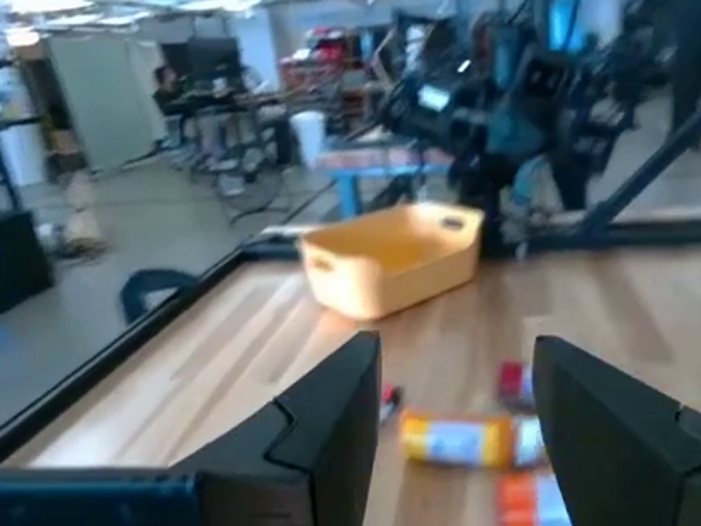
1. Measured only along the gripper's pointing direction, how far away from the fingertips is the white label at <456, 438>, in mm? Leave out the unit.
211
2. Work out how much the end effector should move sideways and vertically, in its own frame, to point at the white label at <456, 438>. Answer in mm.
right 16; down 178
